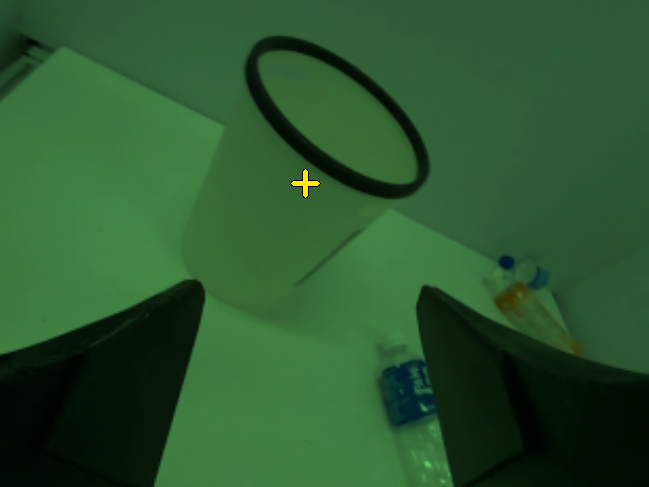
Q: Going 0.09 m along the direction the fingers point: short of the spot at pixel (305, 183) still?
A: Yes
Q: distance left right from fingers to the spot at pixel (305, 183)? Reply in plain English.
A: Laterally, the spot at pixel (305, 183) lies away from the gripper tips by 0.010 m to the left.
